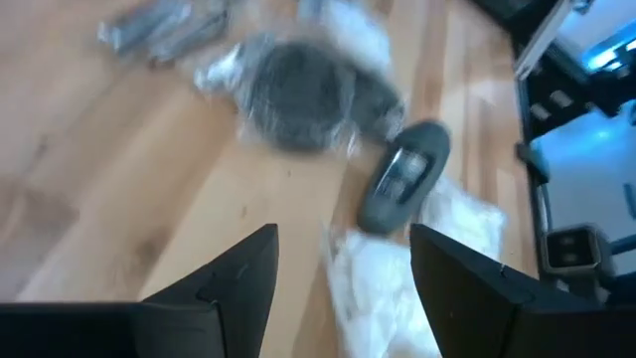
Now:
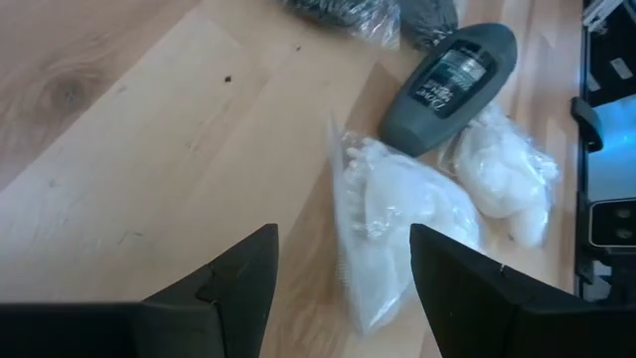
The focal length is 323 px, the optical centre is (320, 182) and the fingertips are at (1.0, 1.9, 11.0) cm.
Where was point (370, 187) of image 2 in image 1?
[354, 269]
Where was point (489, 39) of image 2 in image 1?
[425, 139]
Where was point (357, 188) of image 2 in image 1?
[345, 272]
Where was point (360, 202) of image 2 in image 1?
[348, 282]
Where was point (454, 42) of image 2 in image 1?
[401, 143]
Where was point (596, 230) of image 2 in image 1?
[551, 256]
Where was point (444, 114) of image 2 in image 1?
[402, 201]
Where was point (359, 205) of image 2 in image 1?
[348, 284]
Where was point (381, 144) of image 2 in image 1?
[359, 234]
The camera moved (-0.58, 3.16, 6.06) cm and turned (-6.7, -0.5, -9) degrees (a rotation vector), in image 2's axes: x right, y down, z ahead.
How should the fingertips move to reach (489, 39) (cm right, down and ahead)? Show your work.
In image 1: (425, 139)
Lens distortion: small
Corrected for the turn = (425, 139) rotated by (6.7, 0.5, 9) degrees = (439, 118)
Parallax in y = 118 - 39 = 79 px
Pixels from centre = 118 - 182 = -64 px
Depth = (focal length * move down - pixels from centre * move ahead) / parallax = (323 * 3.16 - (-64) * 6.06) / 79 = (1020.68 - (-387.84)) / 79 = 1408.52 / 79 = 17.8 cm
Right of the camera = (x - centre x) * depth / focal length = (489 - 320) * 17.8 / 323 = 9.3 cm
Down from the camera = (y - centre y) * depth / focal length = (39 - 182) * 17.8 / 323 = -7.9 cm
From the fingertips = (right, down, depth) - fingertips = (9.3, -7.9, 17.8) - (1.0, 1.9, 11.0) = (8.3, -9.8, 6.8) cm
Would closing now pinch that exact spot? no
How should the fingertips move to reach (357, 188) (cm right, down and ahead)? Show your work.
In image 1: (345, 272)
Lens distortion: small
Corrected for the turn = (345, 272) rotated by (6.7, 0.5, 9) degrees = (336, 236)
Parallax in y = 236 - 188 = 48 px
Pixels from centre = 236 - 182 = 54 px
Depth = (focal length * move down - pixels from centre * move ahead) / parallax = (323 * 3.16 - 54 * 6.06) / 48 = (1020.68 - 327.24) / 48 = 693.44 / 48 = 14.4 cm
Right of the camera = (x - centre x) * depth / focal length = (357 - 320) * 14.4 / 323 = 1.6 cm
Down from the camera = (y - centre y) * depth / focal length = (188 - 182) * 14.4 / 323 = 0.3 cm
From the fingertips = (right, down, depth) - fingertips = (1.6, 0.3, 14.4) - (1.0, 1.9, 11.0) = (0.6, -1.6, 3.4) cm
Would closing now pinch that exact spot? no
